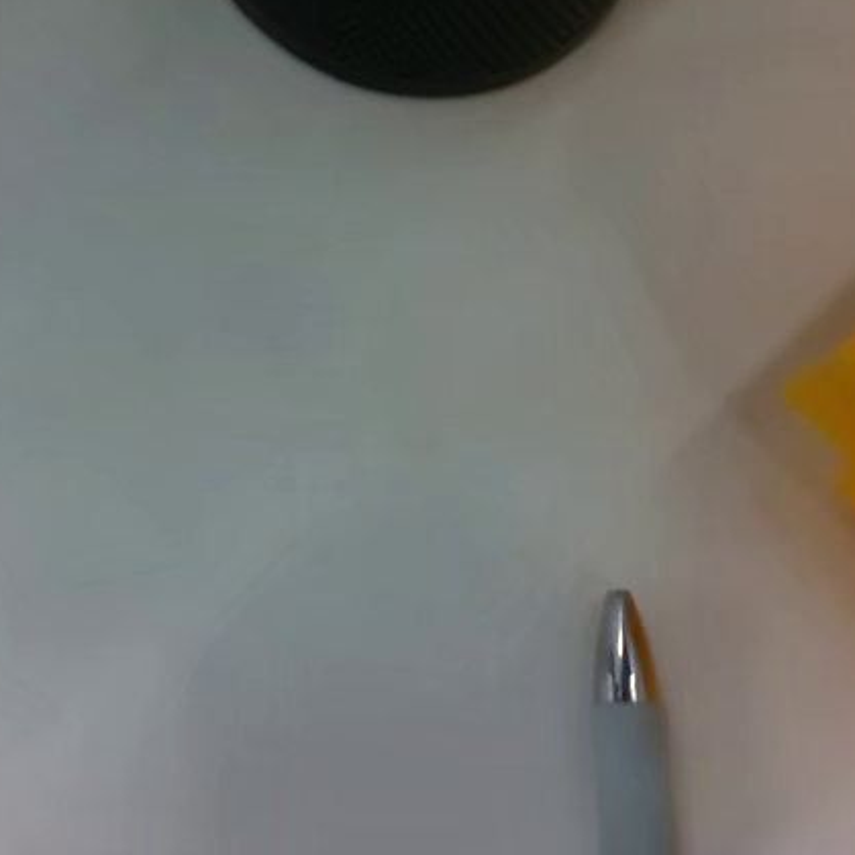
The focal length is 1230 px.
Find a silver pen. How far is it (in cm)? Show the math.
Location: (629, 731)
Edge pixels: (592, 725), (663, 721)
Apparent span = √((663 - 592)² + (725 - 721)²) = 71 px
Actual span ≈ 1.1 cm
Distance from the camera = focal length × actual span / apparent span = 1230 × 1.1 / 71 = 19.1 cm
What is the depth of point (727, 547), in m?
0.200
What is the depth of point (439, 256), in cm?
20.7
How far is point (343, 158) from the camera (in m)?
0.210
